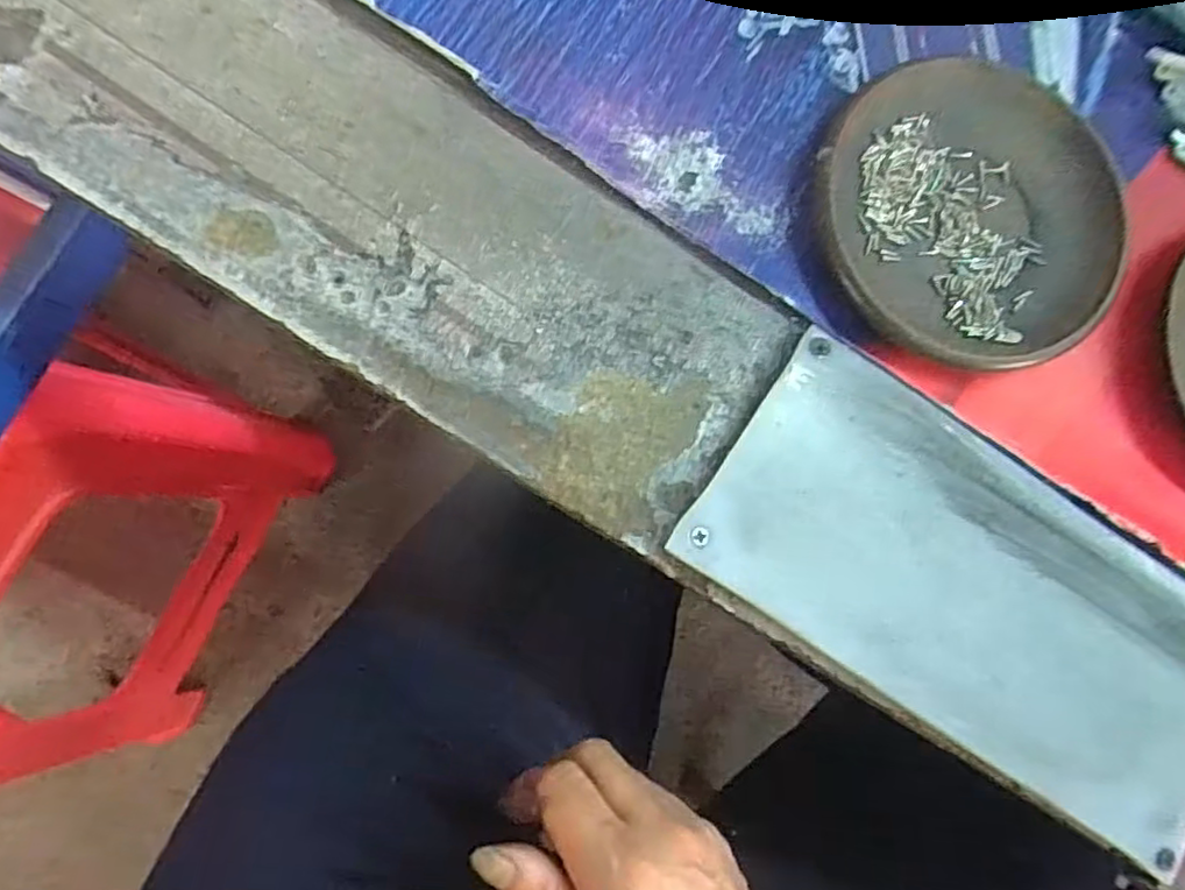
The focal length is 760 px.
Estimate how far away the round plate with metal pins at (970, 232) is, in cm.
27.5
